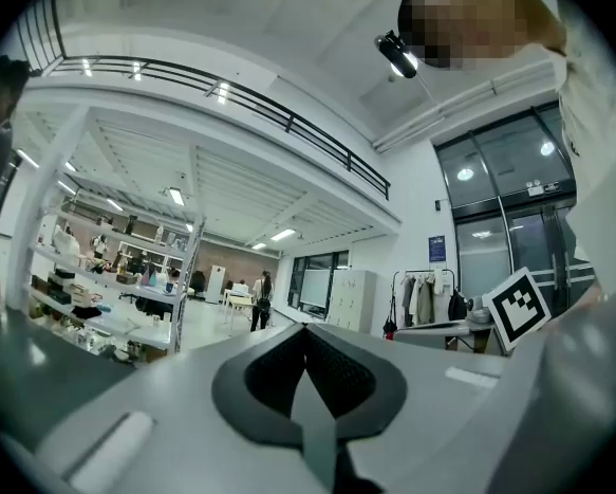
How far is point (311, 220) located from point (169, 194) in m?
3.140

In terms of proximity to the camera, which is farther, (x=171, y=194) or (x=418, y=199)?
(x=418, y=199)

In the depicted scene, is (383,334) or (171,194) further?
(383,334)

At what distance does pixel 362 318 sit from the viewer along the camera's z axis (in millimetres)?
2956

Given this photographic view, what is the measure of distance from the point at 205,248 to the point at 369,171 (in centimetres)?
598.1

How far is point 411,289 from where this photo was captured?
7.405 ft

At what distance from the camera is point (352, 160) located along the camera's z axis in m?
2.976

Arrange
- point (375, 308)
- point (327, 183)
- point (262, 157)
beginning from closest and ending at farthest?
point (262, 157) → point (327, 183) → point (375, 308)

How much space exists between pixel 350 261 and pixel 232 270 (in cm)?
446.6

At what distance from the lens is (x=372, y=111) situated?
10.590 feet

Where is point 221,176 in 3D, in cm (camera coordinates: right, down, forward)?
(-148.2, -121.8, 240.7)

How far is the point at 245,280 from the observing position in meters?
6.096

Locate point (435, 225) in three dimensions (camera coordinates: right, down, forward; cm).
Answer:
(236.4, -38.8, 249.9)

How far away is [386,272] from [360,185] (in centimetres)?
189.1

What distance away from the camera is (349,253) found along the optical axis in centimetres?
416.7

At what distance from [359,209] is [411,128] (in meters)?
2.846

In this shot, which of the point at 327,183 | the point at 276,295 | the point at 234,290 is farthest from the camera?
the point at 276,295

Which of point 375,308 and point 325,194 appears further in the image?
point 375,308

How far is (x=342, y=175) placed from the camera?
2179 mm

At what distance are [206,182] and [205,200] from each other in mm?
850

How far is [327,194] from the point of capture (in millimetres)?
2190

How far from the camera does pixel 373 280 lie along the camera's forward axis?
3.245m

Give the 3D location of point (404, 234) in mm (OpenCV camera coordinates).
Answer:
(1985, -260, 3020)
